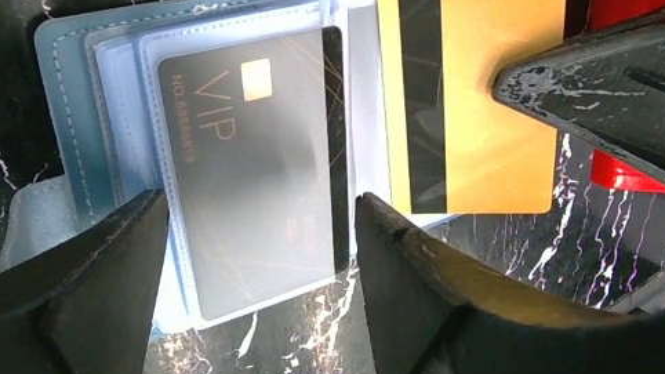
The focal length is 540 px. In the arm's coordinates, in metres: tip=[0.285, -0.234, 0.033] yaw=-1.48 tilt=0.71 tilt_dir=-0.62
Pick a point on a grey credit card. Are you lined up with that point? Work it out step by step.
Grey credit card: at (255, 120)
Where the gripper would land if lowered vertically: (239, 186)
Offset right in the image ≈ 0.005 m
Offset up in the image ≈ 0.021 m
Image right, in the arm's axes = (cos(yaw), sin(yaw)) = (cos(-1.48), sin(-1.48)) = (0.091, -0.996)
Image up, in the arm's axes = (-sin(yaw), cos(yaw)) = (0.996, 0.091)
Move = offset right × image right + offset up × image up = 0.005 × (0.091, -0.996) + 0.021 × (0.996, 0.091) = (0.021, -0.003) m
Goal = tip + move = (0.285, -0.234) + (0.021, -0.003) = (0.306, -0.237) m
Distance to move = √(0.021² + (-0.003)²) = 0.021 m
Lined up (within 0.02 m)? 0.021 ≥ 0.02, so no
